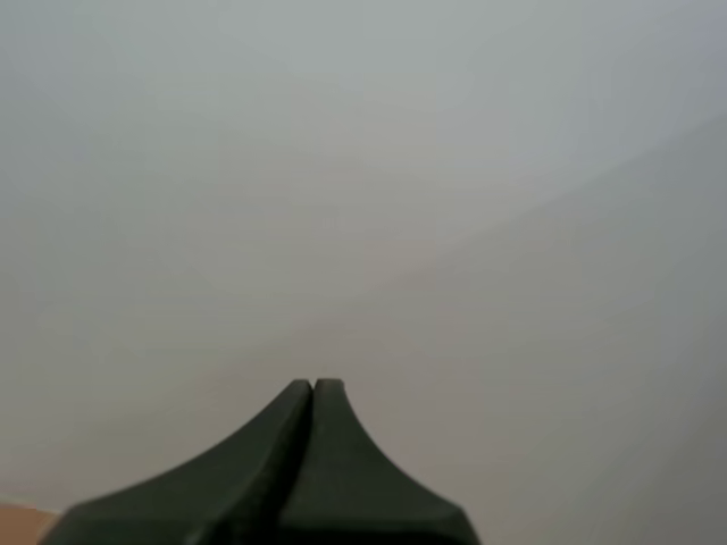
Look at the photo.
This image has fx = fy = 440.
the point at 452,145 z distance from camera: 39.6 centimeters
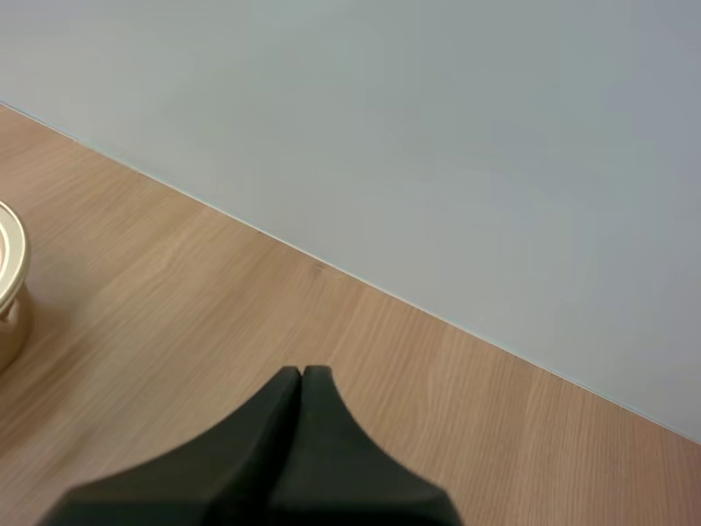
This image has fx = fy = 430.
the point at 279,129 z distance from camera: 32.5 centimeters
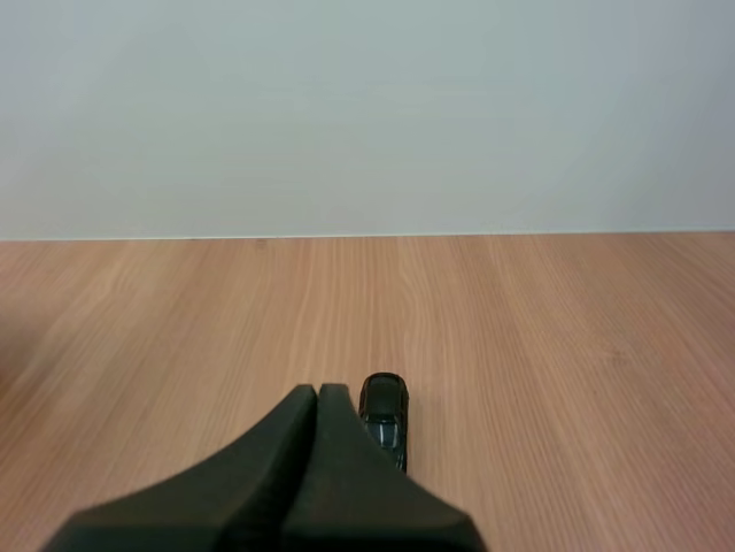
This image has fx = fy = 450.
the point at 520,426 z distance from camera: 25.5 centimeters
